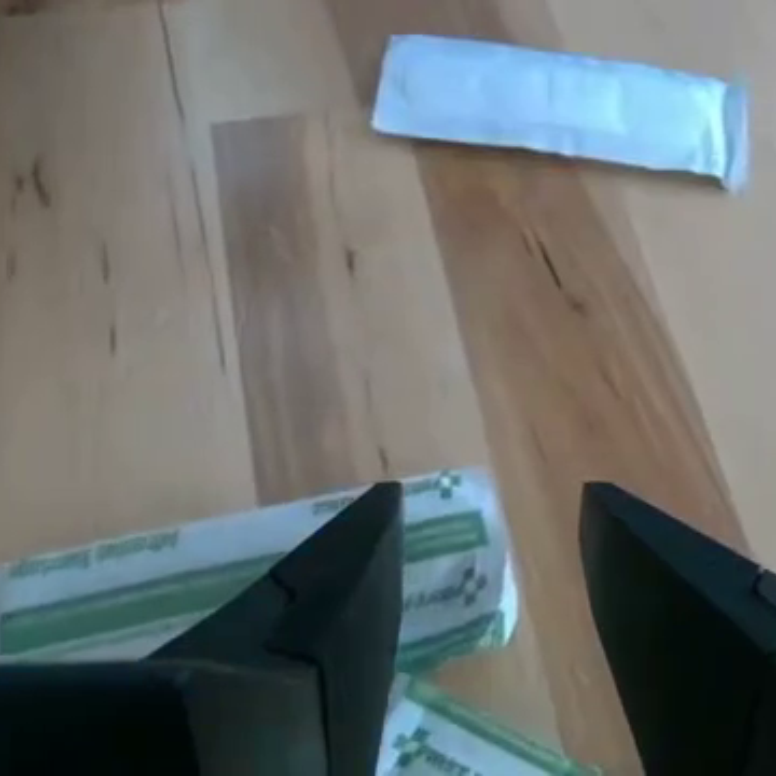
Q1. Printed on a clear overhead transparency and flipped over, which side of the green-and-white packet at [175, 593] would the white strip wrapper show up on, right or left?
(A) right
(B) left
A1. (B)

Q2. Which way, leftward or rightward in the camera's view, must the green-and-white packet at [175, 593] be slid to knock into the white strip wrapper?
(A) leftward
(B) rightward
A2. (B)

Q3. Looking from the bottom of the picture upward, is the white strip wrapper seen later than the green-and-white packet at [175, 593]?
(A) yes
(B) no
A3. (A)

